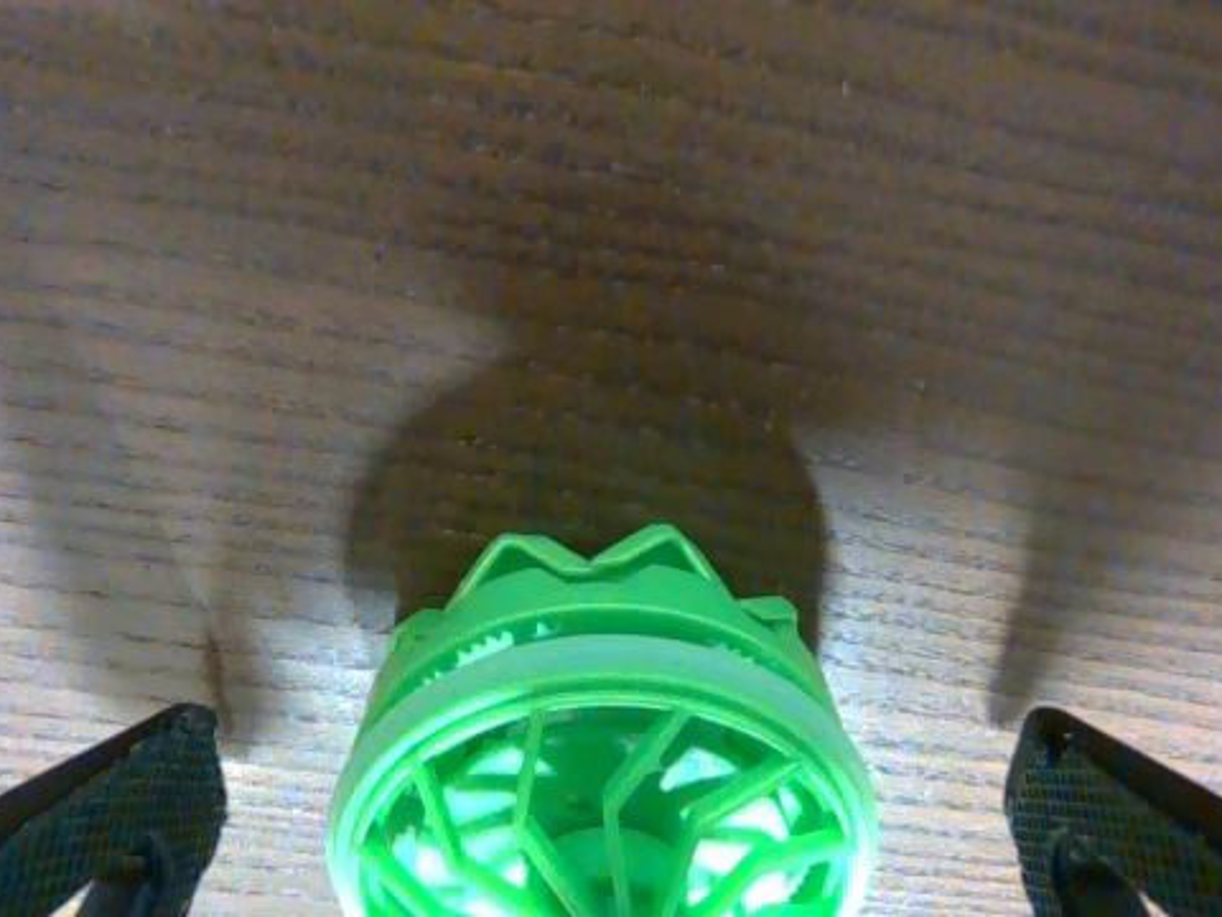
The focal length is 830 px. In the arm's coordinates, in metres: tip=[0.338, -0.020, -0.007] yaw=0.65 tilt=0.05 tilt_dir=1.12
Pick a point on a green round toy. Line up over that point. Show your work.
Green round toy: at (607, 767)
Spot straight below the gripper: (594, 721)
Offset right in the picture ≈ 0.000 m
Offset up in the picture ≈ 0.019 m (as if seen from straight overhead; perspective puts the point's pixel below the landing spot)
Picture right, in the arm's axes = (cos(yaw), sin(yaw)) = (cos(0.65), sin(0.65)) = (0.796, 0.605)
Picture up, in the arm's axes = (-sin(yaw), cos(yaw)) = (-0.605, 0.796)
Move = offset right · picture right + offset up · picture up = 0.000 · (0.796, 0.605) + 0.019 · (-0.605, 0.796) = (-0.011, 0.015) m
Goal = tip + move = (0.338, -0.020) + (-0.011, 0.015) = (0.327, -0.005) m
Distance to move = √((-0.011)² + 0.015²) = 0.019 m
Lined up already (within 0.02 m)? 0.019 < 0.02, so yes
